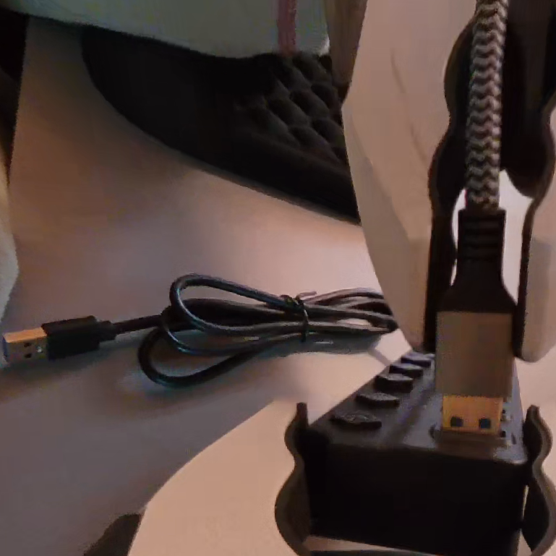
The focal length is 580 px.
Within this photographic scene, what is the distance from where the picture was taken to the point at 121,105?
30.5 cm

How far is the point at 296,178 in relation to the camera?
31.4 cm

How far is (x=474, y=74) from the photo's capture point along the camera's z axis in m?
0.117

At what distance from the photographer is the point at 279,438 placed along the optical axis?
0.358ft

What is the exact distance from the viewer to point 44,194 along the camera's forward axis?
275mm

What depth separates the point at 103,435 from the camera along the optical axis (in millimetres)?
230

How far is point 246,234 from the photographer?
0.985ft

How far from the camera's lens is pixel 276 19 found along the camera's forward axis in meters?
0.282
